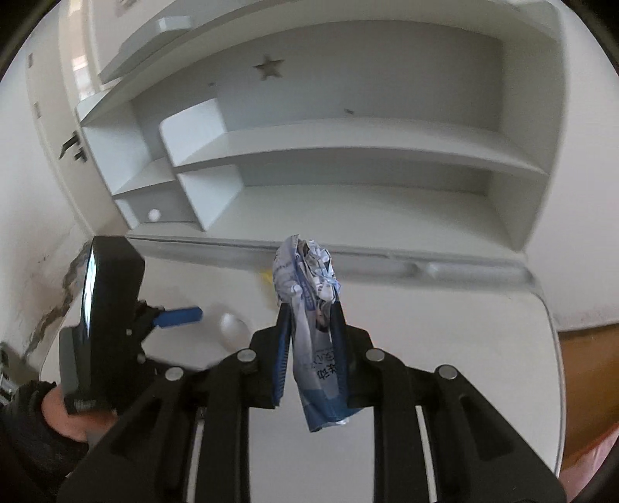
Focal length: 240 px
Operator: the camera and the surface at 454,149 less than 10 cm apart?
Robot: nope
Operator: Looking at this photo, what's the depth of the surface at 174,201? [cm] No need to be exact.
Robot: Estimated at 36 cm.
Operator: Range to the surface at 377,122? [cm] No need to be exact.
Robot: 28 cm or so.
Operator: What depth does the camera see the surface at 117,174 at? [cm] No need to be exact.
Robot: The depth is 38 cm.
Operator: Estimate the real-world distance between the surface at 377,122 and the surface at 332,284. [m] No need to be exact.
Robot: About 0.26 m apart.
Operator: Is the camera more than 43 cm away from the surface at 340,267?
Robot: nope
